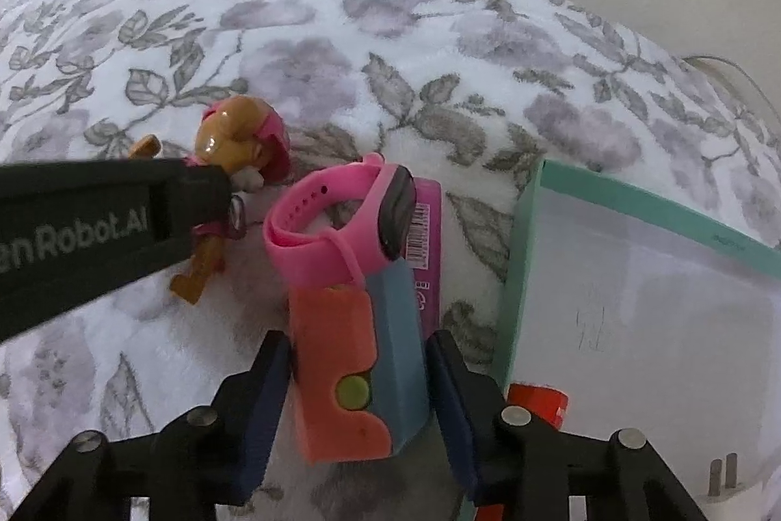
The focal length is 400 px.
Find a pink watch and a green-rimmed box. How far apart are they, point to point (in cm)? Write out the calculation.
Pink watch: pixel (330, 257), depth ≈ 10.9 cm
Green-rimmed box: pixel (670, 324), depth ≈ 13.1 cm
Offset across the image ≈ 14.8 cm
Depth offset = 13.1 - 10.9 = 2.2 cm
Straight-line distance = sqrt(offset across the image^2 + depth offset^2) = sqrt(14.8^2 + 2.2^2) = 15.0 cm
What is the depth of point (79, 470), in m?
0.054
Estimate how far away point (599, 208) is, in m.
0.144
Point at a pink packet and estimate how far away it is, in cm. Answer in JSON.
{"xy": [424, 233], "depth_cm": 14.4}
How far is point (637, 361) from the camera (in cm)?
12.6
